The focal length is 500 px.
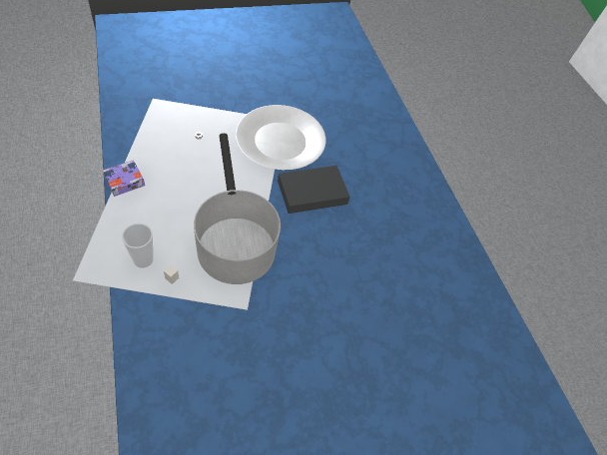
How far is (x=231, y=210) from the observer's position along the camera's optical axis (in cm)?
125.3

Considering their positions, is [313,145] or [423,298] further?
[313,145]

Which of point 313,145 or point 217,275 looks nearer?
point 217,275

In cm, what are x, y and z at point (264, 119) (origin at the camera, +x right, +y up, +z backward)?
(-12.0, 32.9, -149.8)

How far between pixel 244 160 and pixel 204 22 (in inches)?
26.51

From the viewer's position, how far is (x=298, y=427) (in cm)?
101.8

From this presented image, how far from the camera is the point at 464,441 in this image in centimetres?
104.9

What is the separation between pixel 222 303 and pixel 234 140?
1.726ft

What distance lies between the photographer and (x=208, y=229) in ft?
4.111

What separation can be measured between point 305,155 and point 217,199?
1.160ft

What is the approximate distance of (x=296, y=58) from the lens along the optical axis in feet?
5.584

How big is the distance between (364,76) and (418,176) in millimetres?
451

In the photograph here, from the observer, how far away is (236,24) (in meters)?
1.772

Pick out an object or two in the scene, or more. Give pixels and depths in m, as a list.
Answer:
- box (124, 178): 1.282 m
- plate (281, 137): 1.471 m
- cup (139, 238): 1.157 m

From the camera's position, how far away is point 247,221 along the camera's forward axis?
1284mm

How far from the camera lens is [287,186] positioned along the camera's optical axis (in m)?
1.329

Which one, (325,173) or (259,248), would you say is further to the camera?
(325,173)

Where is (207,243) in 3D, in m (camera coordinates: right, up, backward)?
(-0.240, -0.041, -1.229)
